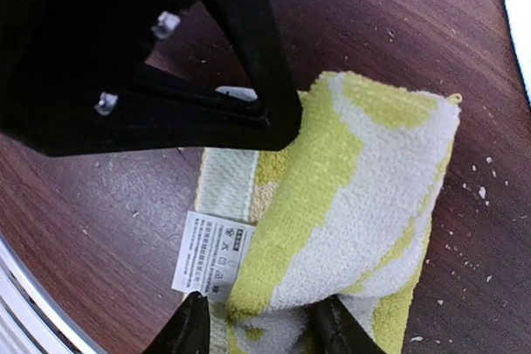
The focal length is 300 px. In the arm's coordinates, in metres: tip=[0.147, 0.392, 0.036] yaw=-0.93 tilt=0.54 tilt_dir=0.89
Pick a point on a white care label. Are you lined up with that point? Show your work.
White care label: at (213, 253)
Going straight down, the gripper lands at: (260, 305)
Offset right in the picture ≈ -0.021 m
Offset up in the picture ≈ 0.015 m
Picture right, in the arm's axes = (cos(yaw), sin(yaw)) = (cos(-0.93), sin(-0.93)) = (0.598, -0.802)
Picture up, in the arm's axes = (-sin(yaw), cos(yaw)) = (0.802, 0.598)
Move = offset right × picture right + offset up × picture up = -0.021 × (0.598, -0.802) + 0.015 × (0.802, 0.598) = (-0.001, 0.026) m
Goal = tip + move = (0.147, 0.392) + (-0.001, 0.026) = (0.146, 0.418) m
Distance to move = √((-0.001)² + 0.026²) = 0.026 m
Lined up (within 0.02 m)? 0.026 ≥ 0.02, so no
